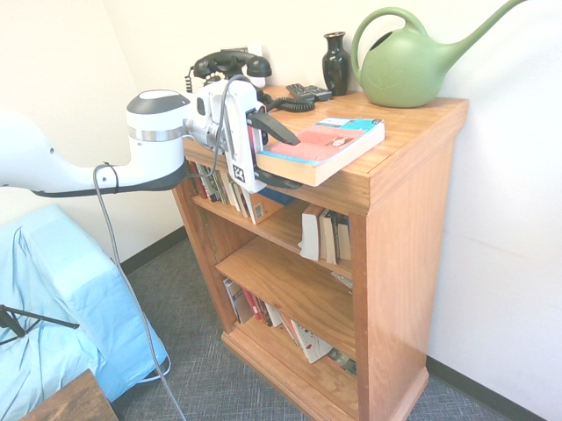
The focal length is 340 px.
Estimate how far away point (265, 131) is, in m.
0.523
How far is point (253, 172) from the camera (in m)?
0.612
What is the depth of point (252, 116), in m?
0.531
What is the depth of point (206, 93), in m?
0.564
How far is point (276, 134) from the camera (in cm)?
50.8
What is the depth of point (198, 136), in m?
0.623
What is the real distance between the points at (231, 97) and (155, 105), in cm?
14.3
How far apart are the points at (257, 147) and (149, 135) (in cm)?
18.5
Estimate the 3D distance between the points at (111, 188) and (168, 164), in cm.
10.4
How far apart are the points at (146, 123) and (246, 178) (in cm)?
19.2
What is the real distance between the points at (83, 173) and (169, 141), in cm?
14.6
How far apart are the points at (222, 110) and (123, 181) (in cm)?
21.6
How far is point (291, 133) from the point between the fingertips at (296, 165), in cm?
5.0
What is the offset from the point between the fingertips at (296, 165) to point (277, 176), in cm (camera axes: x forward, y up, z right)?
5.0, -1.3, -3.0
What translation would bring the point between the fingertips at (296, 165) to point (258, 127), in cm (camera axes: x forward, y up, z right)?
0.1, 5.8, -5.8
